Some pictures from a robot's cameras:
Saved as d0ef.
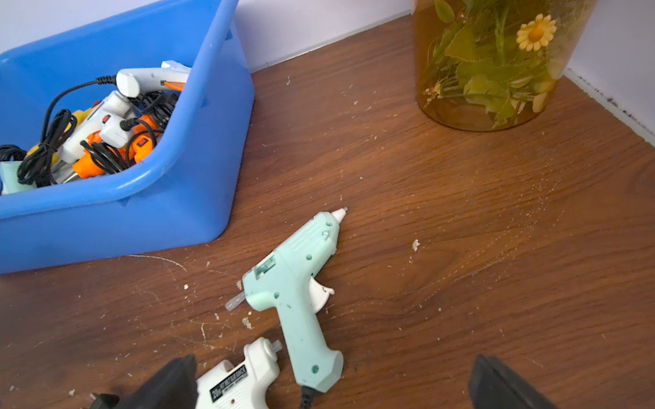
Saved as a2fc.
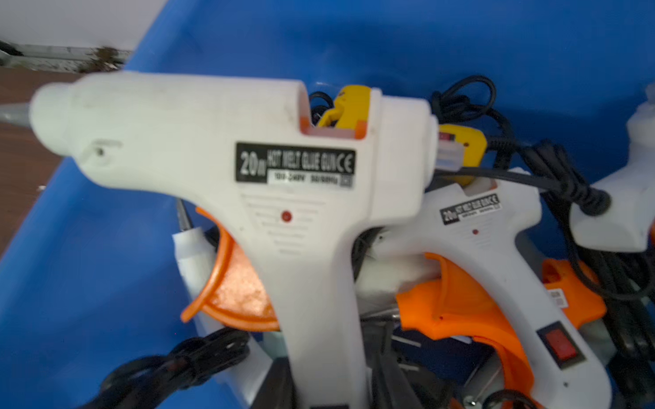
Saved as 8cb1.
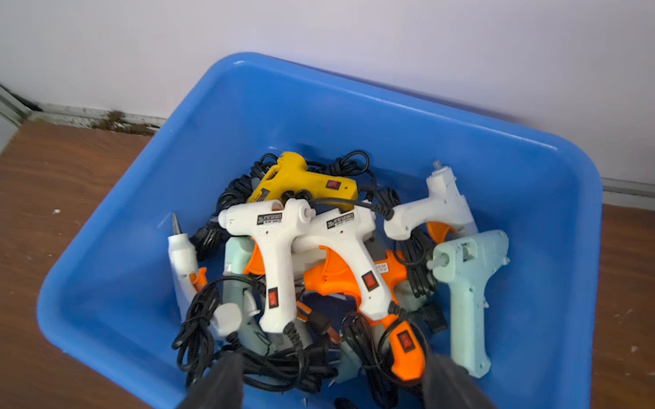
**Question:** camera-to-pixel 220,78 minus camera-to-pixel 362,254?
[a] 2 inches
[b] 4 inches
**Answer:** a

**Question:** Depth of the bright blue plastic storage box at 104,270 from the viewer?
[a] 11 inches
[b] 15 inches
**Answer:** a

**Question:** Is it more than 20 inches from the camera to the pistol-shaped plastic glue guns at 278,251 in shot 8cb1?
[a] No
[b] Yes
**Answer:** a

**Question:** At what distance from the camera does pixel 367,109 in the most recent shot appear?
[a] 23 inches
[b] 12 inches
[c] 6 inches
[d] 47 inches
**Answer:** b

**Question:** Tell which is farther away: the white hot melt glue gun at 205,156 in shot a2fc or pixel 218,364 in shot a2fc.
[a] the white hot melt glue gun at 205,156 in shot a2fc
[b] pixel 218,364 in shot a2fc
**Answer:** b

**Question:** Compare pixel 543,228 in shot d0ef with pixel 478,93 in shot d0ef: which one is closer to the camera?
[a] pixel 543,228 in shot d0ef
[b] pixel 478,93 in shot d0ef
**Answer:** a

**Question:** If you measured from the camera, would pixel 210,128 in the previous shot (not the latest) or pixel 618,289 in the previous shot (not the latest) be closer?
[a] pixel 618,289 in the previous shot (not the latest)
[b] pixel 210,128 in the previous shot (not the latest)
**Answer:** b

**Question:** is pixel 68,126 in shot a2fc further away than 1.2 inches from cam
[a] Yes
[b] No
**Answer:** a

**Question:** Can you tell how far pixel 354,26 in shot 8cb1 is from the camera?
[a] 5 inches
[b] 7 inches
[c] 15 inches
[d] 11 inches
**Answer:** d

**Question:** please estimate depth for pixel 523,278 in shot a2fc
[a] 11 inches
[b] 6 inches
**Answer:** b

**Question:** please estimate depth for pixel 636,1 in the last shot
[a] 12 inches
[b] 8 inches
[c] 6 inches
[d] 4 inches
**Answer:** b

